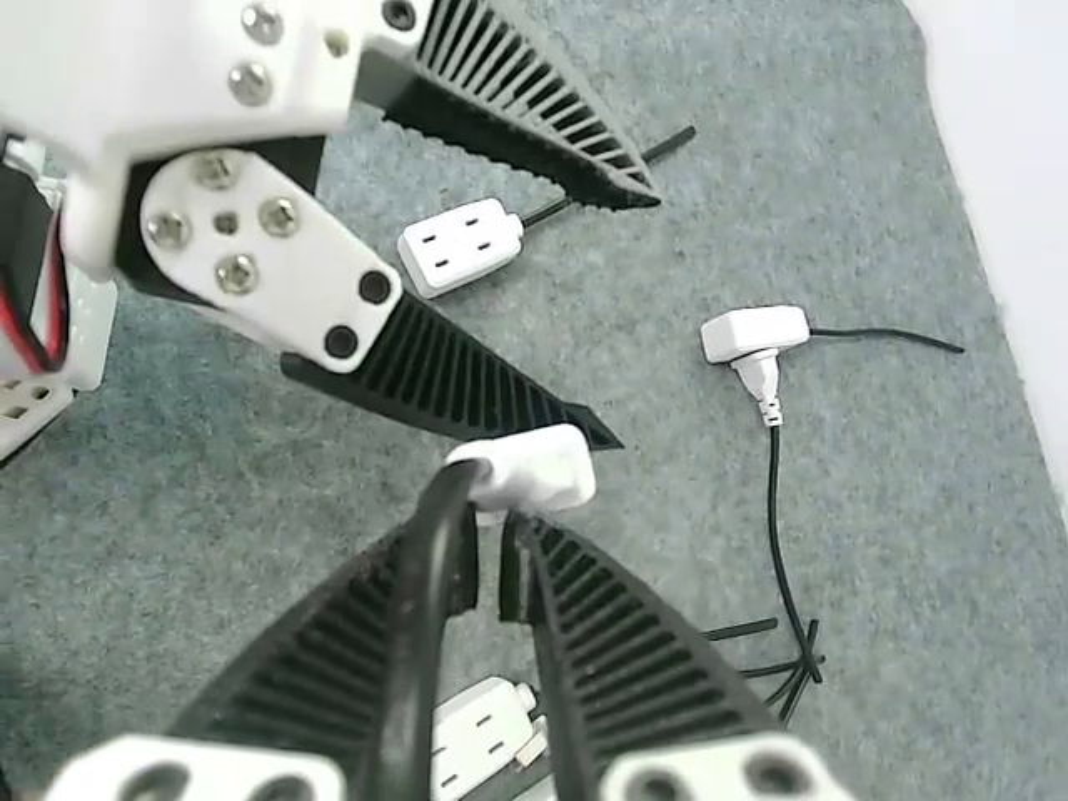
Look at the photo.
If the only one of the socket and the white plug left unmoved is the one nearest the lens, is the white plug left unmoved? Yes
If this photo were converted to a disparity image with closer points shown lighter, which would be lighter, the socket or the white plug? The white plug
